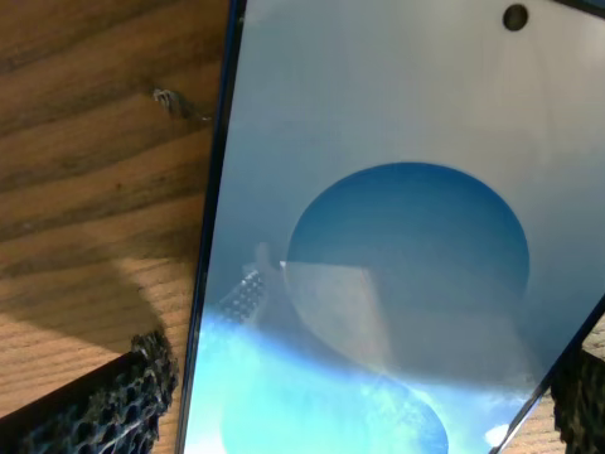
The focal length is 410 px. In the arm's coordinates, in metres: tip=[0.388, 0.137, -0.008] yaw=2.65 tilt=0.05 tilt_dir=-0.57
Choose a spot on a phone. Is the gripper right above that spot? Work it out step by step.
Phone: pixel (468, 146)
Going straight down, the gripper lands at: (359, 372)
Gap right in the picture ≈ 0.018 m
Gap up in the picture ≈ 0.055 m
Picture right, in the arm's axes = (cos(yaw), sin(yaw)) = (cos(2.65), sin(2.65)) = (-0.882, 0.472)
Picture up, in the arm's axes = (-sin(yaw), cos(yaw)) = (-0.472, -0.882)
Move = gap right * picture right + gap up * picture up = 0.018 * (-0.882, 0.472) + 0.055 * (-0.472, -0.882) = (-0.042, -0.040) m
New position = tip + move = (0.388, 0.137) + (-0.042, -0.040) = (0.346, 0.097) m
Distance to move = sqrt((-0.042)^2 + (-0.040)^2) = 0.058 m
Lined up (within 0.02 m)? 0.058 >= 0.02, so no
